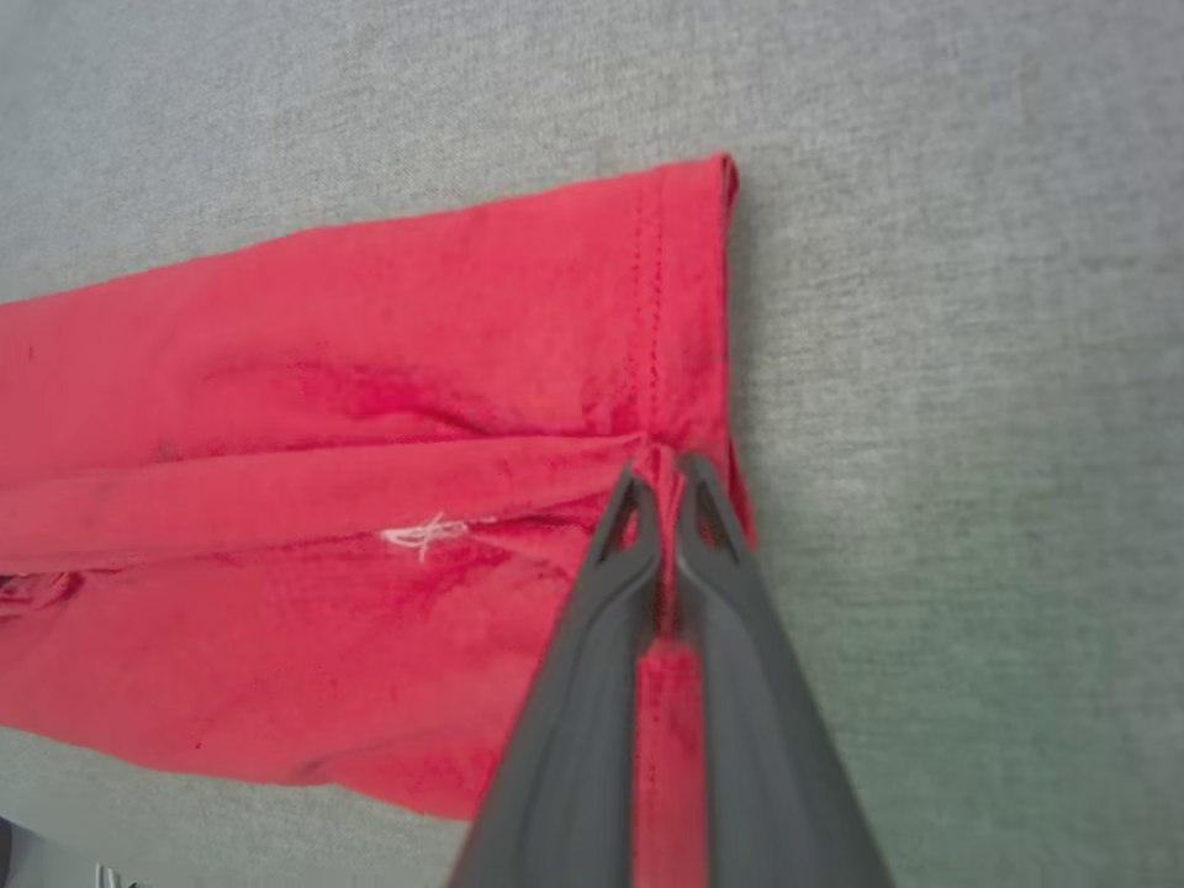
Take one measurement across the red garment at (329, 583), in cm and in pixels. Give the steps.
Physical size: about 13.9 cm
Opposite edges: (268, 242), (367, 791)
Apparent size = sqrt((367 - 268)^2 + (791 - 242)^2) = 558 px
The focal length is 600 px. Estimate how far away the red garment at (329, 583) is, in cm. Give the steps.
Depth = focal length * physical size / apparent size = 600 * 13.9 / 558 = 14.9 cm
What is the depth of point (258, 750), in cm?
14.8
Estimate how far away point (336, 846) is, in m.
0.152
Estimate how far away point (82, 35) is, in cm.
25.2
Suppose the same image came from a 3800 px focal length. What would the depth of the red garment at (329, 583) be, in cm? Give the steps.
Depth = focal length * physical size / apparent size = 3800 * 13.9 / 558 = 94.7 cm
